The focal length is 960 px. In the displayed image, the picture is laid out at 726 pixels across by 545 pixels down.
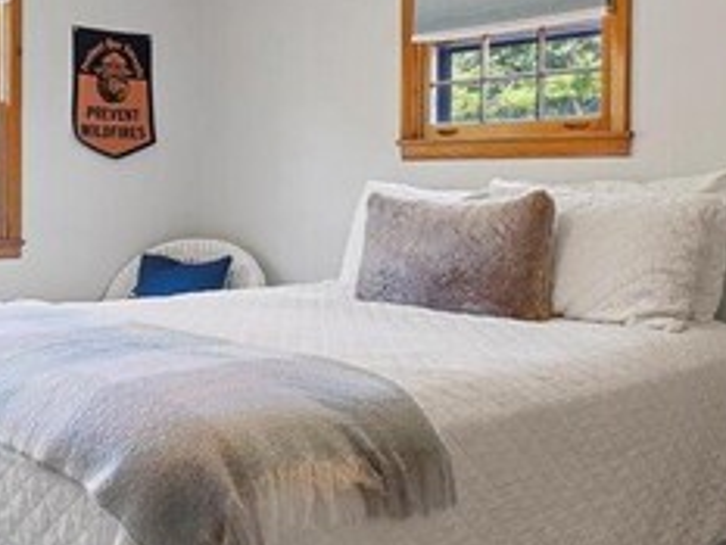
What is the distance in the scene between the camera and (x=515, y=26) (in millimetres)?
3447

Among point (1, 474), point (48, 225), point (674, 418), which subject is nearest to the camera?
point (1, 474)

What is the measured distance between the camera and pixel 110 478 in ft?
4.66

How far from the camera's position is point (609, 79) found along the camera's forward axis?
325 cm

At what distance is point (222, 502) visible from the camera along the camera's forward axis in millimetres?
1387

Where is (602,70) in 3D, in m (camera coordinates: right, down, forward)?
(0.74, -0.66, 3.28)

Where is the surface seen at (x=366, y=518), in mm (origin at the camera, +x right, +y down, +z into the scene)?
(-7, 396, 1629)

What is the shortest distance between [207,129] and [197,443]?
3.35 meters

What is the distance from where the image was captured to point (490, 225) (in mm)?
2888

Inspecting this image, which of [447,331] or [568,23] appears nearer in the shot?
[447,331]

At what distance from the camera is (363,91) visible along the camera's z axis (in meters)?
3.91

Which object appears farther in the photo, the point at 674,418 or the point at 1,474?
the point at 674,418

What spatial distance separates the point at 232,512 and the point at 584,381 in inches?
40.5

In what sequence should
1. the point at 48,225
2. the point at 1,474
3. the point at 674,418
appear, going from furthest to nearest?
the point at 48,225 → the point at 674,418 → the point at 1,474

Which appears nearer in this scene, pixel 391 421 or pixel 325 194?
pixel 391 421

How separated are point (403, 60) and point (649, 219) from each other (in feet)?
4.20

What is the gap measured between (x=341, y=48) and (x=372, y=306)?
57.7 inches

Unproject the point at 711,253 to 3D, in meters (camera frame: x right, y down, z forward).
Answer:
(0.91, -0.06, 2.86)

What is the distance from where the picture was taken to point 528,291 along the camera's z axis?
2.81 meters

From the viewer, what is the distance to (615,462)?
2223 mm

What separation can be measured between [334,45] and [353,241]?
3.27 feet

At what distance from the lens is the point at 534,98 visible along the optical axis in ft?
11.4

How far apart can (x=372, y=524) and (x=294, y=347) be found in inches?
25.5
